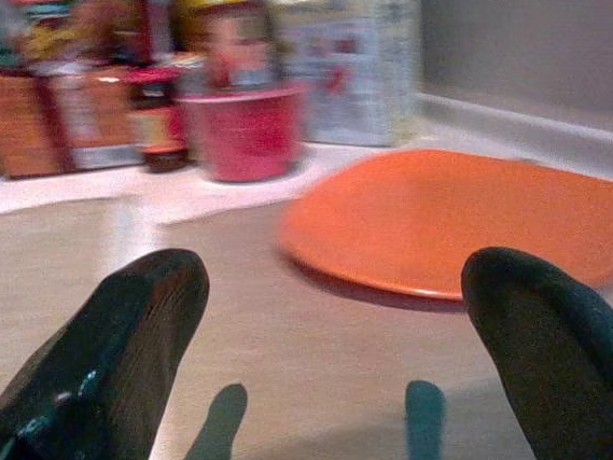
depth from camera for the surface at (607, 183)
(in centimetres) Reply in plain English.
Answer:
The surface at (607, 183) sits 29.8 cm from the camera.
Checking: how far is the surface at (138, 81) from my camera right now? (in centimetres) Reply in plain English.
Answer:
The surface at (138, 81) has a depth from the camera of 43.6 cm.
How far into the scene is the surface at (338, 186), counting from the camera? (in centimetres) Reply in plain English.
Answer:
The z-distance from the camera to the surface at (338, 186) is 35.3 cm.
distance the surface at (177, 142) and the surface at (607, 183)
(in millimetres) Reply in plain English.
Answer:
The surface at (177, 142) and the surface at (607, 183) are 387 mm apart.
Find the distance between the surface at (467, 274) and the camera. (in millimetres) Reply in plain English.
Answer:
The distance from the camera to the surface at (467, 274) is 106 mm.
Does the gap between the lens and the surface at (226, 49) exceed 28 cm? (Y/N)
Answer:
Y.
